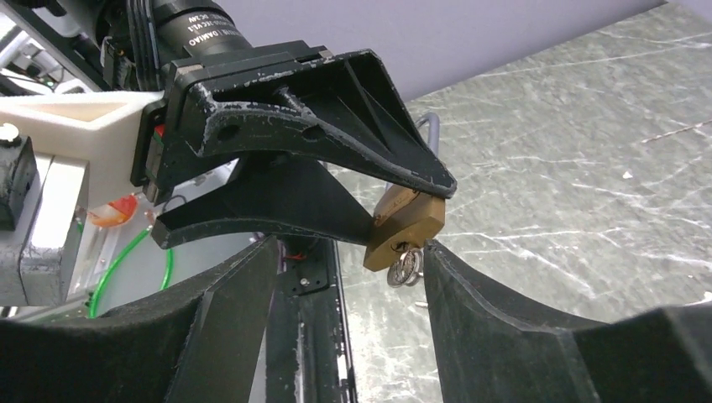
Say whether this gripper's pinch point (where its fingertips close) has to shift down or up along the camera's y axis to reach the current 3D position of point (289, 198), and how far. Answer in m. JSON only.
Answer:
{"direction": "up", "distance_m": 0.019}

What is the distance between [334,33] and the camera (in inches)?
25.73

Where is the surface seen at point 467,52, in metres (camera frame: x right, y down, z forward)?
(0.207, -0.292, 0.719)

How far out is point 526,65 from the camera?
2.282 ft

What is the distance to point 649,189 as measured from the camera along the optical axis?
0.482 meters

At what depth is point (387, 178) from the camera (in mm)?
164

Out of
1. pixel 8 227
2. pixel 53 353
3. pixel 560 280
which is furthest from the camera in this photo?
pixel 560 280

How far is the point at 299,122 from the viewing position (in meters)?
0.132

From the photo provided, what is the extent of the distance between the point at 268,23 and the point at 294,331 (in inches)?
19.97

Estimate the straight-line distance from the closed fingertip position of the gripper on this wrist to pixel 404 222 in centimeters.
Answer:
4.2

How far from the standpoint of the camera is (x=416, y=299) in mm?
502

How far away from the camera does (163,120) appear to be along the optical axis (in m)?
0.131

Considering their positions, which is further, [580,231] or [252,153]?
[580,231]

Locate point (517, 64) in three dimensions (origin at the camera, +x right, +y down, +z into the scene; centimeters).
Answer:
(30.2, -26.4, 70.4)

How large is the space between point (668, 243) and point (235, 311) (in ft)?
1.736

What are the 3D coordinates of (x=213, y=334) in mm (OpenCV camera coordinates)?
(-35, 31, 84)

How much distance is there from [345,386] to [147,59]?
17.31 inches

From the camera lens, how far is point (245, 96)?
126 mm

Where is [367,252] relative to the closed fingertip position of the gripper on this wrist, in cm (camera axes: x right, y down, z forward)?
(0.8, 1.0, 5.4)

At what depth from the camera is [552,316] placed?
69mm

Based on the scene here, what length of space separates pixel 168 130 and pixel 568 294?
0.471 metres

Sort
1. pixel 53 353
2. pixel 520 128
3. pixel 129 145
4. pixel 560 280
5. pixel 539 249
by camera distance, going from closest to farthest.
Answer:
pixel 53 353
pixel 129 145
pixel 560 280
pixel 539 249
pixel 520 128

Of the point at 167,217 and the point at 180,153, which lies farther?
the point at 167,217

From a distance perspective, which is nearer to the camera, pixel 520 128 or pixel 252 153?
pixel 252 153

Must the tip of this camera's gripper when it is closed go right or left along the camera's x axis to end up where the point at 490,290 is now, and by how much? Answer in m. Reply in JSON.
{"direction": "right", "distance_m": 0.037}

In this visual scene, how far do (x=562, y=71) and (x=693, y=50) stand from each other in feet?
0.614
